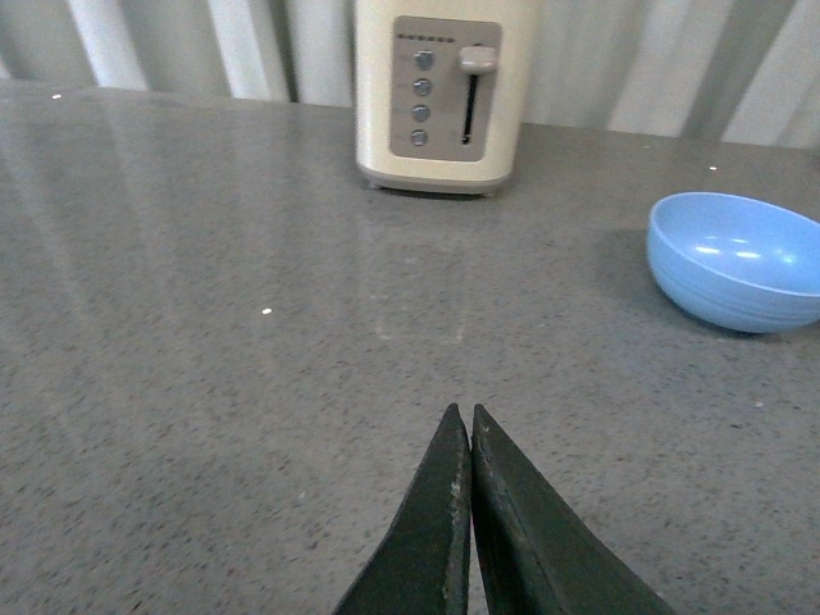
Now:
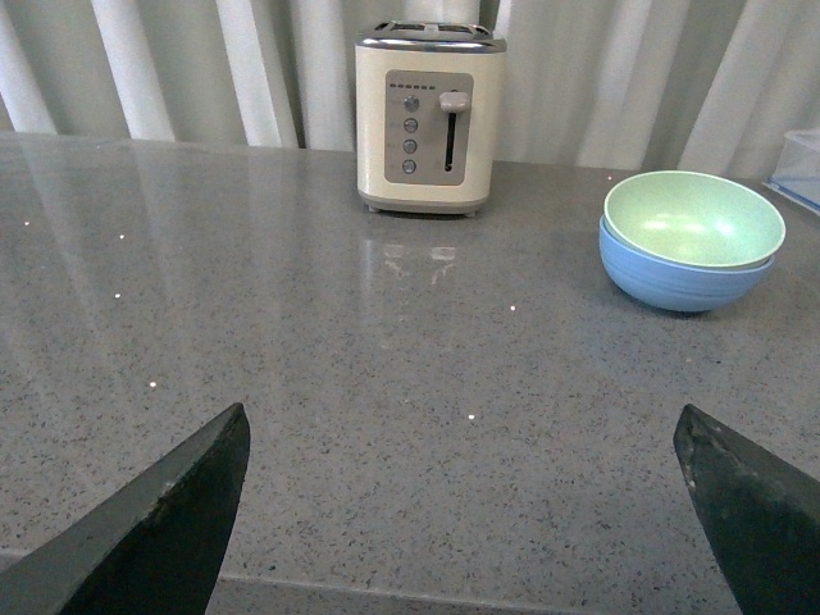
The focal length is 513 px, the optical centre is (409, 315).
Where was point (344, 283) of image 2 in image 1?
[339, 287]
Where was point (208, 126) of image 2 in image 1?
[185, 73]
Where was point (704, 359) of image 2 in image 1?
[778, 404]
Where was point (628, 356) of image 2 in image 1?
[686, 400]
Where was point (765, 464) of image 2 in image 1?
on the gripper
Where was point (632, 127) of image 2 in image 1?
[676, 87]
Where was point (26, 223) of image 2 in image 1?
out of view
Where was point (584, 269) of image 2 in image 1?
[625, 271]
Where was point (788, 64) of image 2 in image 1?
out of view
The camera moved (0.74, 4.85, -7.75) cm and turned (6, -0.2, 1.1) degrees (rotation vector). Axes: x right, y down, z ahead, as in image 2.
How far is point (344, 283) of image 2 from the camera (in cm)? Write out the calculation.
In image 1: (339, 287)
Lens distortion: small
Without the rotation = (339, 287) rotated by (-6, 0.2, -1.1) degrees = (341, 342)
Disparity in y = 342 - 283 = 59 px
Pixels from centre = 342 - 315 = 27 px
Depth = (focal length * move down - pixels from centre * move ahead) / disparity = (513 * 4.85 - 27 * (-7.75)) / 59 = (2488.05 - (-209.25)) / 59 = 2697.3 / 59 = 45.7 cm
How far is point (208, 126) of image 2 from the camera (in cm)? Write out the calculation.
In image 1: (185, 73)
Lens distortion: small
Without the rotation = (185, 73) rotated by (-6, 0.2, -1.1) degrees = (192, 140)
Disparity in x = 192 - 208 = -16 px
Pixels from centre = 192 - 409 = -217 px
Depth = (focal length * move right - pixels from centre * move ahead) / disparity = (513 * 0.74 - (-217) * (-7.75)) / (-16) = (379.62 - 1681.75) / (-16) = -1302.13 / (-16) = 81.4 cm
